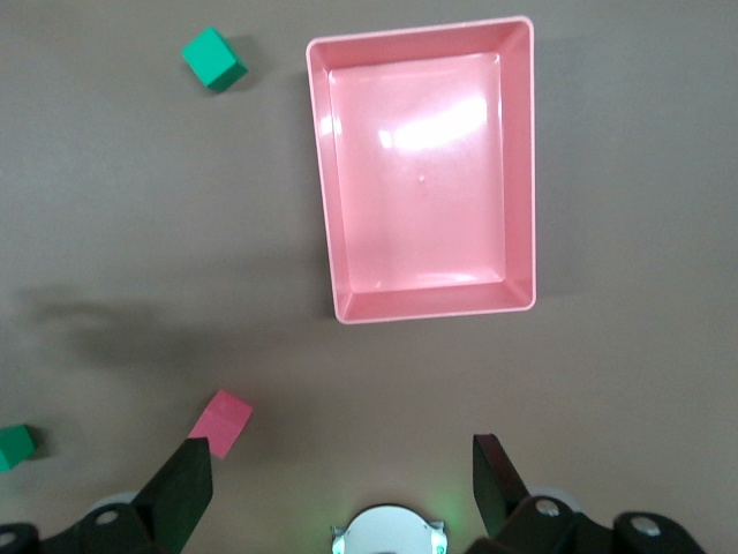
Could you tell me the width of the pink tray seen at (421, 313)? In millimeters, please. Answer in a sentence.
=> The pink tray seen at (421, 313) is approximately 245 mm in width.
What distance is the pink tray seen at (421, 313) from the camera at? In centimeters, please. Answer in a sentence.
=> Seen from the camera, the pink tray seen at (421, 313) lies at a depth of 55.0 cm.
